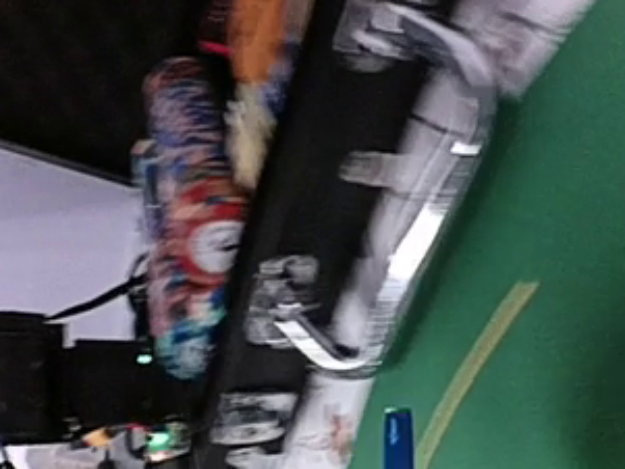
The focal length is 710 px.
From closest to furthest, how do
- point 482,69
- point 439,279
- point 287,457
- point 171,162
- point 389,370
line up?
1. point 482,69
2. point 439,279
3. point 389,370
4. point 287,457
5. point 171,162

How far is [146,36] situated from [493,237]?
0.288m

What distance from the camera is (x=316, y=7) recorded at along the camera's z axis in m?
0.169

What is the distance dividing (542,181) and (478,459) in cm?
6.4

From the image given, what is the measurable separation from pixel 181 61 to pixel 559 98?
0.840 ft

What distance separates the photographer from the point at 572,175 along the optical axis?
0.431ft

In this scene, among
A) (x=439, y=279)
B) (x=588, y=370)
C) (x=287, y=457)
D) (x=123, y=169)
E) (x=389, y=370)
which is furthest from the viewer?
(x=123, y=169)

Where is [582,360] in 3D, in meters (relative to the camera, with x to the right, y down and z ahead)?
(0.051, 0.024, 0.125)

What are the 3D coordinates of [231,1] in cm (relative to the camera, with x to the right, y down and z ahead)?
(-3.7, -10.3, 30.1)

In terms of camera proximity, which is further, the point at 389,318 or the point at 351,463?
the point at 351,463

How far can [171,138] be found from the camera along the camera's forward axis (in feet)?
1.013

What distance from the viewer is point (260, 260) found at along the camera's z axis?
0.676ft

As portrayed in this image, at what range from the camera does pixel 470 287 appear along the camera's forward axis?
0.161 m

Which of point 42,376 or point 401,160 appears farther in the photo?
point 42,376

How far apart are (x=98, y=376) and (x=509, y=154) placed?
14.74 inches

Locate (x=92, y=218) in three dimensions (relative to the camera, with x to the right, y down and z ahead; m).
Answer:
(-0.210, -0.015, 0.653)

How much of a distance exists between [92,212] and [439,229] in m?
0.544

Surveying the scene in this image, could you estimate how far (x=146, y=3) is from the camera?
0.372 m

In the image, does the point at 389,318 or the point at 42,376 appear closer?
the point at 389,318

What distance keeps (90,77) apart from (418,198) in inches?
10.86

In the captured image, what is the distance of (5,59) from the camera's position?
39.3 centimetres

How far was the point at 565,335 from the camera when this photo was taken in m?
0.130

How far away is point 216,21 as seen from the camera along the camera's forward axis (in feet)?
1.050
